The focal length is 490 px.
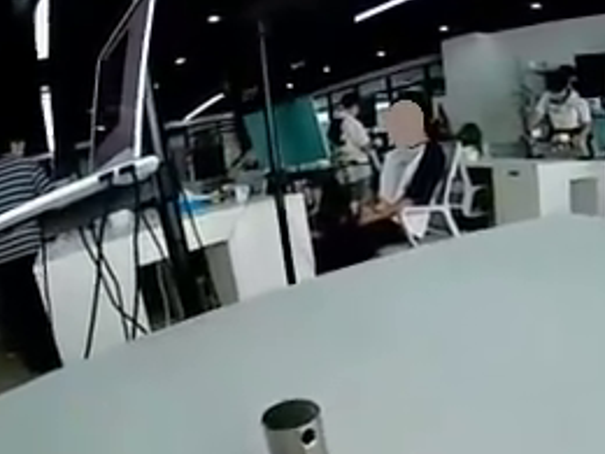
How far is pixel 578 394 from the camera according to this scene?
235 millimetres

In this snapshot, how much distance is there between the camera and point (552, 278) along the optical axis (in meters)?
0.47

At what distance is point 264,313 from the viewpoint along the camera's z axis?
0.49 m

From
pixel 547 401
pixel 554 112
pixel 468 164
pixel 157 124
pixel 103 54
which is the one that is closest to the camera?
pixel 547 401

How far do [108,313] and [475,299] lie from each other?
168.2 cm

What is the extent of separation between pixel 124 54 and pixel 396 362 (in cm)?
57.1

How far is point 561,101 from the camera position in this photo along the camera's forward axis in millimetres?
3936

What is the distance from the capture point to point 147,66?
56.9cm

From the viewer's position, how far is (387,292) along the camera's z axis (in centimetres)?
48.9

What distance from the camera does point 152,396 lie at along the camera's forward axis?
0.33 meters

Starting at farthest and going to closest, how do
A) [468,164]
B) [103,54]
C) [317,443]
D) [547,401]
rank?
[468,164], [103,54], [547,401], [317,443]

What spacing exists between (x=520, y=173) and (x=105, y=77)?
298.0 centimetres

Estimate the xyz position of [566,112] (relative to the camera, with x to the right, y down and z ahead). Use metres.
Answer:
(2.224, -1.142, 3.836)

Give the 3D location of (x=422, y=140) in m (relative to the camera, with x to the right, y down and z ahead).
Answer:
(0.594, -0.462, 2.470)

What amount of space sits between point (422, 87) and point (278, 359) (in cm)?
611.7

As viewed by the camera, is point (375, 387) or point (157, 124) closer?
point (375, 387)

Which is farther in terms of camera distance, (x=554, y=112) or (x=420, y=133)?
(x=554, y=112)

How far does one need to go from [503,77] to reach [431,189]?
3913mm

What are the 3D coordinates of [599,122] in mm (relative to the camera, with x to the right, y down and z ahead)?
(2399, -1045, 3574)

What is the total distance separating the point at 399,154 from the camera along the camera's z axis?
8.282ft

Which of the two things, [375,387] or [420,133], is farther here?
[420,133]

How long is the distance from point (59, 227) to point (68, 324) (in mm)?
1362

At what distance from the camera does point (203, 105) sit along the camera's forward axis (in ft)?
17.23
